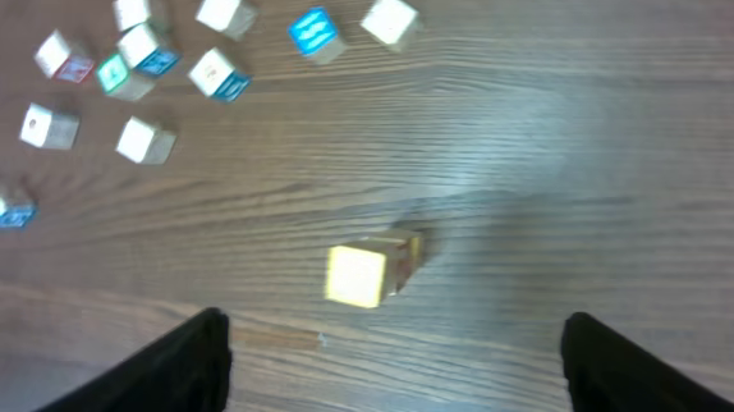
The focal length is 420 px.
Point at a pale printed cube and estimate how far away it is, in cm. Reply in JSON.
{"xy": [64, 60], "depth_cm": 39.6}
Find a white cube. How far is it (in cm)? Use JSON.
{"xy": [146, 142], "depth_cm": 37.2}
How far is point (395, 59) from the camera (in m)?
0.35
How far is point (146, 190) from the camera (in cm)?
40.7
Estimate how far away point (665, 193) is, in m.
0.30
